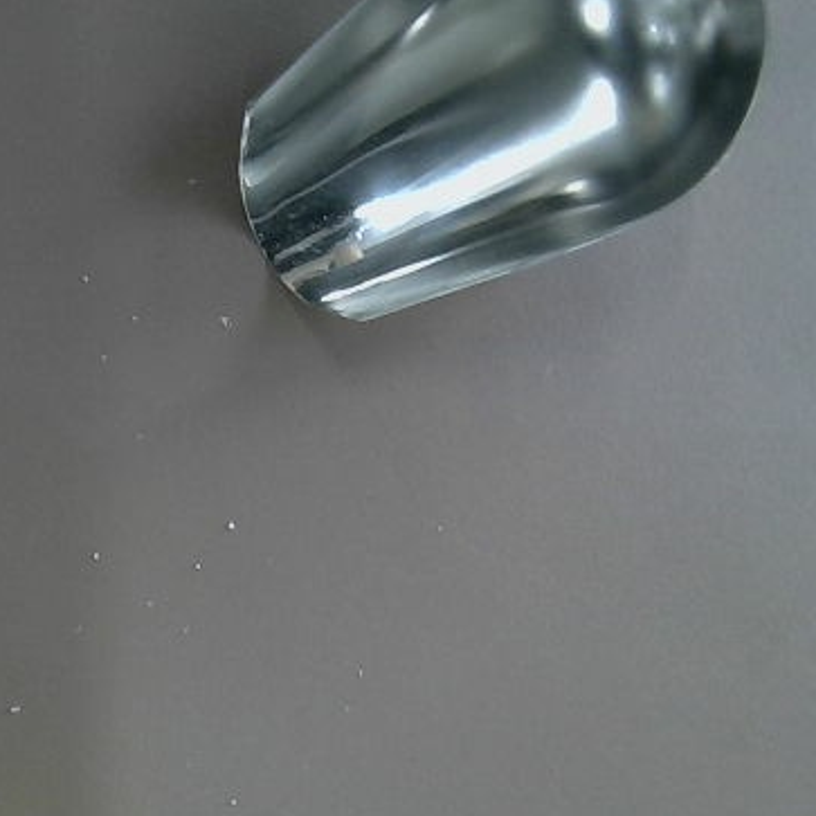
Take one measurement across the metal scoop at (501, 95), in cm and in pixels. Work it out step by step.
Physical size ≈ 15.0 cm
Endpoints: (242, 185), (763, 6)
Size in the image = √((763 − 242)² + (185 − 6)²) = 551 px
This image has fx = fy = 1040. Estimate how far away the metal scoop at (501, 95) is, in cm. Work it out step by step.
Depth = focal length × physical size ÷ size in the image = 1040 × 15.0 ÷ 551 = 28.3 cm
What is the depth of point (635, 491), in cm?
33.1
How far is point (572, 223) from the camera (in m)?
0.300
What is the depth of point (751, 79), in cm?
28.4
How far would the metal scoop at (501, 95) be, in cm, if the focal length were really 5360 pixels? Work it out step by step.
Depth = focal length × physical size ÷ size in the image = 5360 × 15.0 ÷ 551 = 145.9 cm
